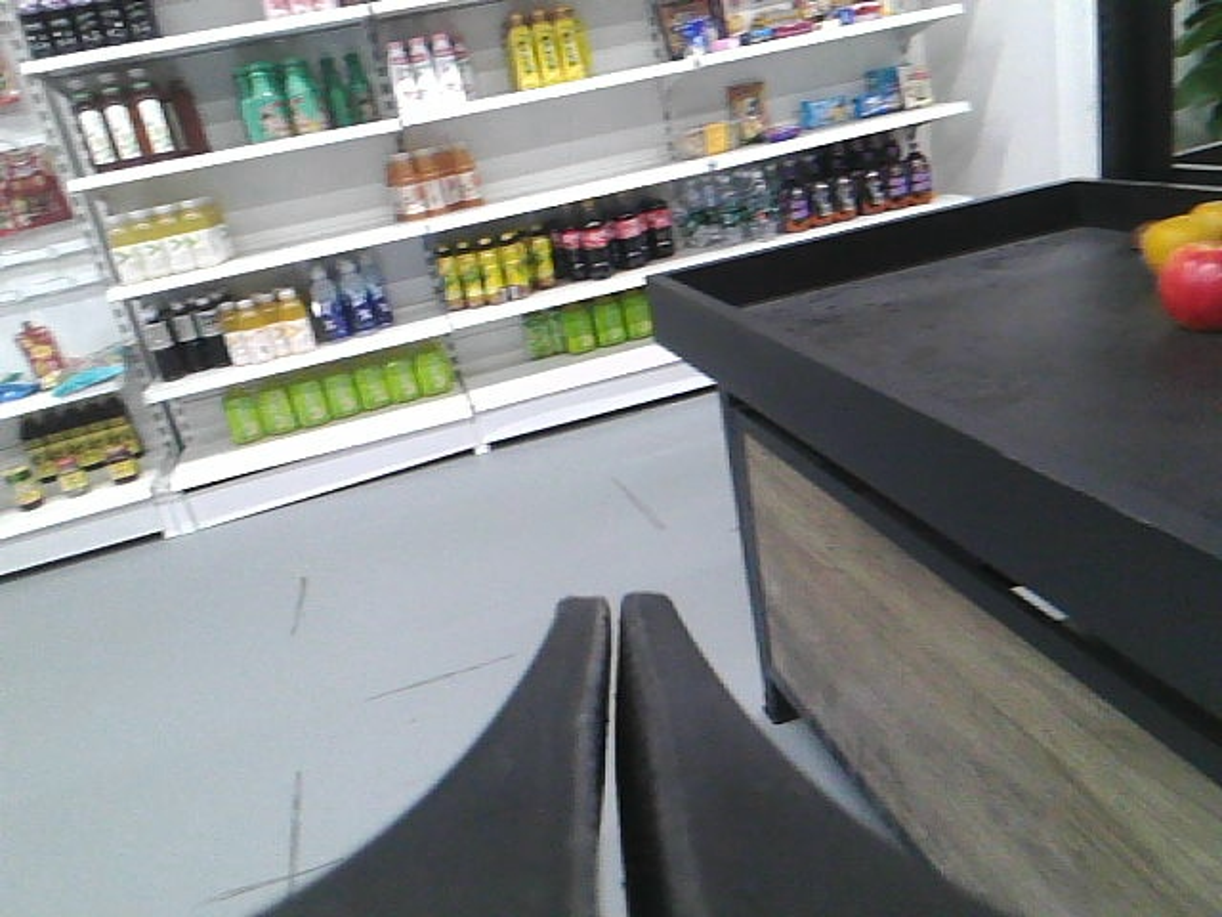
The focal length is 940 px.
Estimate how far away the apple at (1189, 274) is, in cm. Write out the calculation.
True size ≈ 8.5 cm
Endpoints: (1189, 243), (1189, 327)
Size in pixels = 327 - 243 = 84 px
Depth = focal length × true size / size in pixels = 940 × 8.5 / 84 = 95.1 cm
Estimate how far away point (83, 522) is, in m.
2.641
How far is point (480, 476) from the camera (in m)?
2.730
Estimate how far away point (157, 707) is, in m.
1.898
